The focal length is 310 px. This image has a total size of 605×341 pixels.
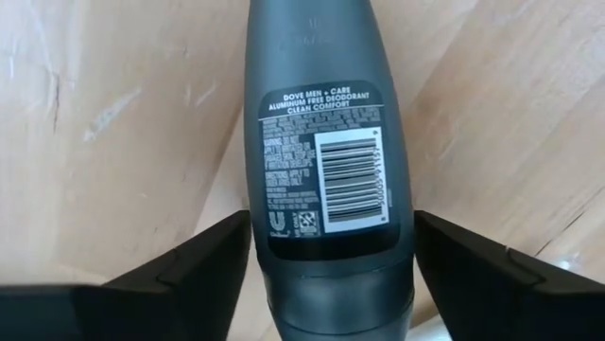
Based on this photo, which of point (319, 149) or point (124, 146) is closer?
point (319, 149)

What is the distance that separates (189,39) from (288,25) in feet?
0.107

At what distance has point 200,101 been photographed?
9.0cm

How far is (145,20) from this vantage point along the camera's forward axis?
0.260 feet

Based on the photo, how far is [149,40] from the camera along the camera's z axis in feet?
0.267

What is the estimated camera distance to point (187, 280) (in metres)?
0.063

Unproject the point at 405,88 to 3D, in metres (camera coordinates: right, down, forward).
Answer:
(0.029, -0.025, 0.090)

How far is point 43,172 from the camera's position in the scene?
0.323 ft

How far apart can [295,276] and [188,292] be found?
24 millimetres

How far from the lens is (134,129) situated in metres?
0.093

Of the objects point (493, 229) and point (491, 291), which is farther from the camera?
point (493, 229)

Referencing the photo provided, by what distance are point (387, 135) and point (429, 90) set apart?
0.107 feet

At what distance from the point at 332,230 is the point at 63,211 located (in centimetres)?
9.8

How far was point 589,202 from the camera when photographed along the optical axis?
0.112m

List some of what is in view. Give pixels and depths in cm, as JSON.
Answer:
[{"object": "dark grey oval tube", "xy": [323, 161], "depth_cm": 6.6}]

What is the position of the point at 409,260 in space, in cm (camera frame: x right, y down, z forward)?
(2.7, 2.2, 7.8)

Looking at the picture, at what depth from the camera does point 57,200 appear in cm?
10.3

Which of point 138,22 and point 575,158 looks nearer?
point 138,22
